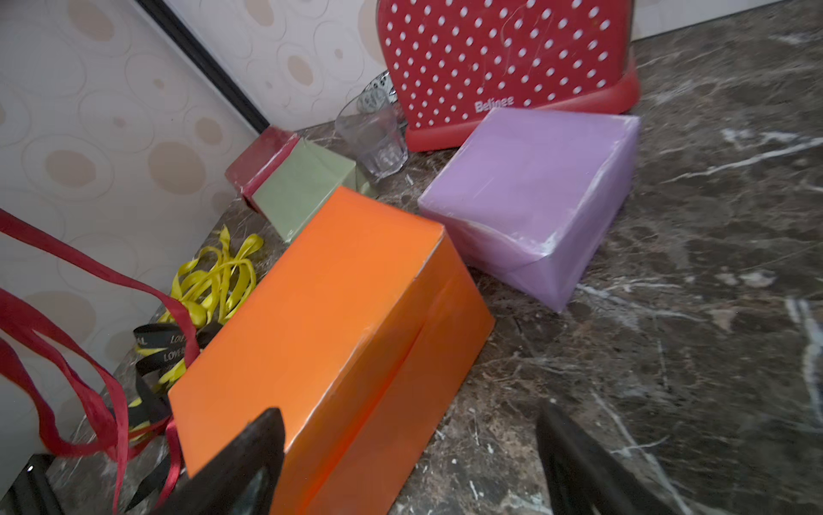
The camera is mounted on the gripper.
**Question:** Going by the picture alone, is the lilac box located at (530,190) up or down from the orange box located at (352,340)? One word.
**Answer:** up

**Question:** in this photo, which way does the orange box located at (352,340) have to slide to end up at the lilac box located at (530,190): right or left?
**Answer:** right

**Question:** Along the gripper's pointing axis, does a displacement of 40 cm bring the fingertips beyond the plane level with the lilac box located at (530,190)? Write 1 for yes and 0 for no.
**Answer:** 1

